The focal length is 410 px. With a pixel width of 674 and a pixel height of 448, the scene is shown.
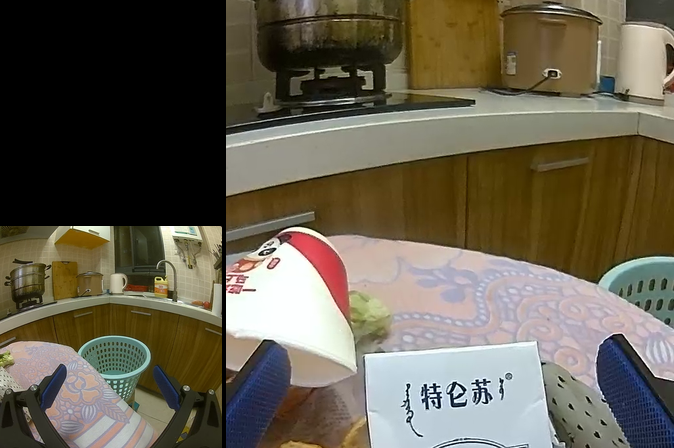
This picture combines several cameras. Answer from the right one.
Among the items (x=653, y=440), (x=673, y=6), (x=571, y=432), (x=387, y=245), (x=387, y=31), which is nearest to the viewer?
(x=653, y=440)

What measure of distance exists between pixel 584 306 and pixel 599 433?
189 millimetres

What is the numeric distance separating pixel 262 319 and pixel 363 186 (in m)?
0.339

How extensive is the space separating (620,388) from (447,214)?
1.562ft

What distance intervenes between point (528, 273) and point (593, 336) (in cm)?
9.1

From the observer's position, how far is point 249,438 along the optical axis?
0.082 metres

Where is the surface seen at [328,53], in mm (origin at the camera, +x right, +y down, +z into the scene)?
(-199, -283, 607)

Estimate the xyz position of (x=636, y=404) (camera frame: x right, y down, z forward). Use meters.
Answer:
(0.046, 0.044, 0.085)

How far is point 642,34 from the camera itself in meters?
0.956

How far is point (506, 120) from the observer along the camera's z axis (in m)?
0.559

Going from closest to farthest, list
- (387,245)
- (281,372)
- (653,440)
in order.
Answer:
(653,440) < (281,372) < (387,245)

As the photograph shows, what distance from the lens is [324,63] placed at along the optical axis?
0.626 metres

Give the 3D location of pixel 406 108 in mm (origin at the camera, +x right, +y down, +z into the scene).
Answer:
(-63, -168, 566)

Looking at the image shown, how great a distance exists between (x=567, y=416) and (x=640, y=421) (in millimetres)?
56

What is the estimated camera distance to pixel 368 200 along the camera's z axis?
18.99 inches

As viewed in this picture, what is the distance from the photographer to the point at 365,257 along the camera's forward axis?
14.21 inches

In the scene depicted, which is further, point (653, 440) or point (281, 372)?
point (281, 372)

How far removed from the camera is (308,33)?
57.4cm

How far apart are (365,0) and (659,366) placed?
65.6 cm

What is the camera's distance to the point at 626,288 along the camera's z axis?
19.16 inches

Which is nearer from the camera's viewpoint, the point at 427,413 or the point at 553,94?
the point at 427,413

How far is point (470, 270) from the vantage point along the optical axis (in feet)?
1.148

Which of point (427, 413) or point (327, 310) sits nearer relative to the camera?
point (427, 413)
